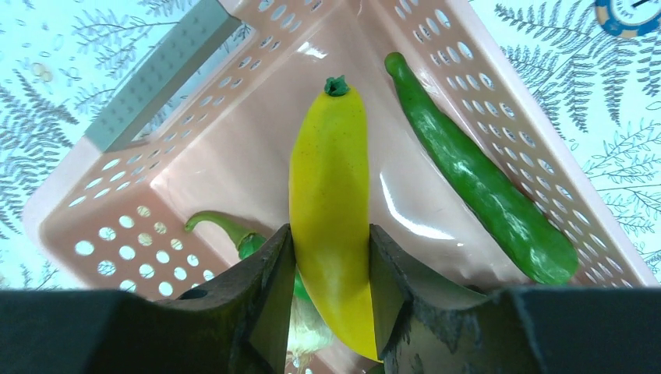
1. Estimate the physical length of the long green pod seen at <540, 251> from the picture. Measure in cm.
around 14.6 cm
2. i need the depth for the long green pod seen at <540, 251>
Measure in cm.
around 18.6 cm
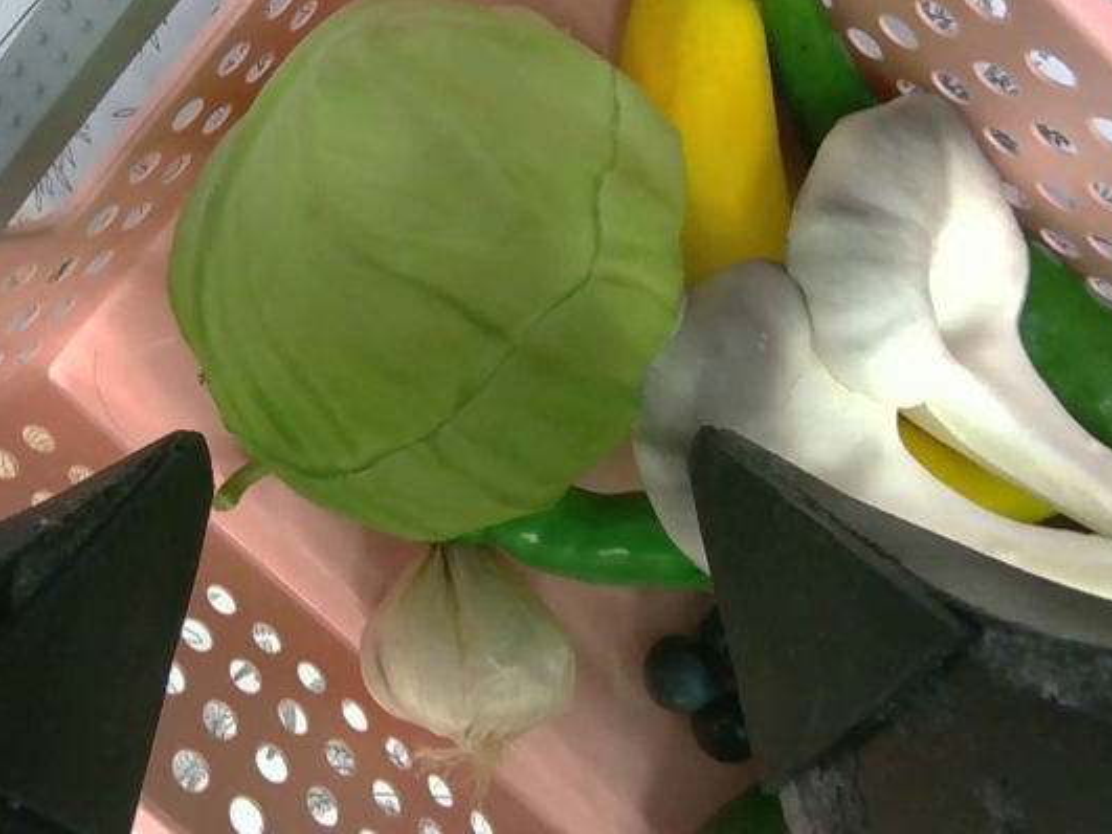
3. i need the depth for the cabbage seen at <424, 262>
Measure in cm.
around 13.1 cm
